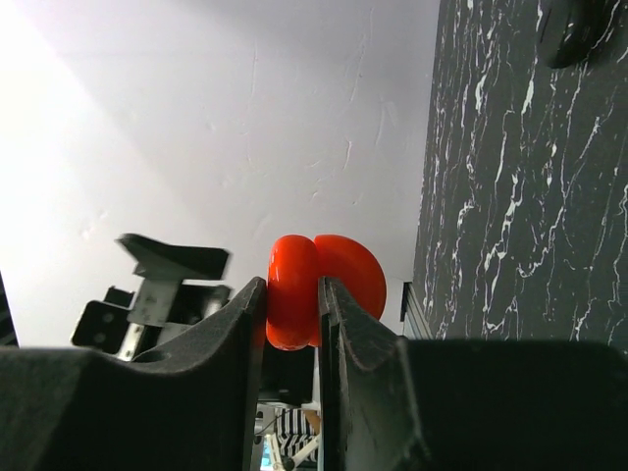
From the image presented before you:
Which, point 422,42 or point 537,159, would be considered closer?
point 537,159

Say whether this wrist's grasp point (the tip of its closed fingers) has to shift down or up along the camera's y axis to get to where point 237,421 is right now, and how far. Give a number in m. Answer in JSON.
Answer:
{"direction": "down", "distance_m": 0.024}

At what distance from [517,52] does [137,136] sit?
0.682 m

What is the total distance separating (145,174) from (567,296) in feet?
2.494

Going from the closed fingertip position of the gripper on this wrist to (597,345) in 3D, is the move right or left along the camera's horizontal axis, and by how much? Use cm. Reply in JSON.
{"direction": "right", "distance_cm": 3.4}

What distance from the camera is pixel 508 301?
34.6 centimetres

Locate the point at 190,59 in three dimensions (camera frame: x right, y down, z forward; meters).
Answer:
(-0.232, -0.336, 0.716)

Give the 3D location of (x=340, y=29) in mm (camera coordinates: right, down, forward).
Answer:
(47, -374, 685)

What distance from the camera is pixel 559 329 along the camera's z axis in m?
0.264

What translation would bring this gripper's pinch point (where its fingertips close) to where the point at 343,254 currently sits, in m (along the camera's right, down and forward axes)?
(0.020, -0.010, 0.008)

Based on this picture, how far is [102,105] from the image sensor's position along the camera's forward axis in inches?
29.56

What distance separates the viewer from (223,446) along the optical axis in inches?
2.82

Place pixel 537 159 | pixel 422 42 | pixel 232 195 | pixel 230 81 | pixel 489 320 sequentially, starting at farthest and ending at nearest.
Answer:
pixel 232 195, pixel 230 81, pixel 422 42, pixel 489 320, pixel 537 159

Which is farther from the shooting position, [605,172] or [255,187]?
[255,187]

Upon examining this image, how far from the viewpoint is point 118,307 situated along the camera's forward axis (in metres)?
0.346

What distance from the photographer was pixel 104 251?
33.29 inches

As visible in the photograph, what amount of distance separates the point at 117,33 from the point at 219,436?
842 millimetres

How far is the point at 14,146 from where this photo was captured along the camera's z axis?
784 mm

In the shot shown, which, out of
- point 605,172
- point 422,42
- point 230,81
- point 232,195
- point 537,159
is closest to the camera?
point 605,172

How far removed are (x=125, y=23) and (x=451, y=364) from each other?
0.864 metres

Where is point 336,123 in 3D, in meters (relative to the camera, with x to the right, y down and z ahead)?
(0.041, -0.220, 0.733)

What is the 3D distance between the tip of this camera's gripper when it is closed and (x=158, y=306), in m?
0.194

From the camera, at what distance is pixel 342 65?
70.2cm

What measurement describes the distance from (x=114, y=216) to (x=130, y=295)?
1.745ft

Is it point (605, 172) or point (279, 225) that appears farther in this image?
point (279, 225)

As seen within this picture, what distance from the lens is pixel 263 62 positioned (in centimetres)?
71.0

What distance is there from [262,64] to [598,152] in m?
0.613
